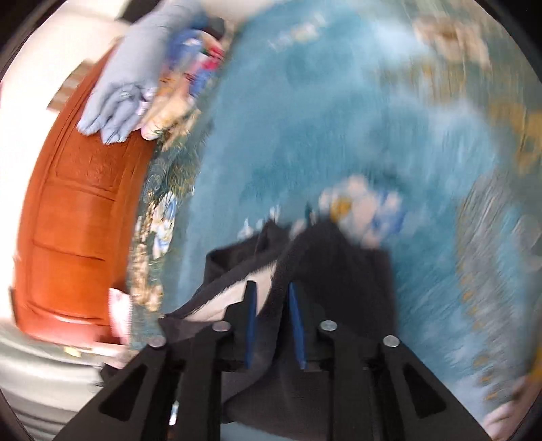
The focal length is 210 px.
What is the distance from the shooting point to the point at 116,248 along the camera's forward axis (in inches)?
28.08

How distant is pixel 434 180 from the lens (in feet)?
0.520

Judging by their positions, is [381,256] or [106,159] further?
[106,159]

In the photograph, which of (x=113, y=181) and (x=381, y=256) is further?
(x=113, y=181)

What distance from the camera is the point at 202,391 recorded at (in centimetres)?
4.5

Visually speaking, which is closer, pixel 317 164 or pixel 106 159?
pixel 317 164

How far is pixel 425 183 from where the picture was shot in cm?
16.5

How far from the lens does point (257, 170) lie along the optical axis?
332 mm

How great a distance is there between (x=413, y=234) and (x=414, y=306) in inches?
2.73

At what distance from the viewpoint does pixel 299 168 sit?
277 millimetres

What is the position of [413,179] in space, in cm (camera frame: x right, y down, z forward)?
(15.0, -5.6, 17.5)

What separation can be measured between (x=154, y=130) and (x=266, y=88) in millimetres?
620

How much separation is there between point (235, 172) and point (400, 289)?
325mm

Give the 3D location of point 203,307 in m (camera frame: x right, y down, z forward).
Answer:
(-0.094, 0.104, 0.268)

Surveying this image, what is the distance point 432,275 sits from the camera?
0.146 m

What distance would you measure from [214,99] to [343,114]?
483mm

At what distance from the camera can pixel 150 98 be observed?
0.499 meters

